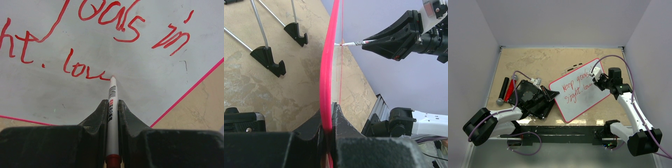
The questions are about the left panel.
viewer distance to the white marker @ (x=112, y=101) (millimetres): 135
the surface at (x=127, y=44) depth value (millimetres): 161
the surface at (x=168, y=103) camera range (millimetres): 234
the surface at (x=60, y=82) observed depth (millimetres): 196
lens-to-surface at (x=152, y=69) distance (millimetres): 185
the surface at (x=67, y=112) depth from viewpoint (millimetres): 244
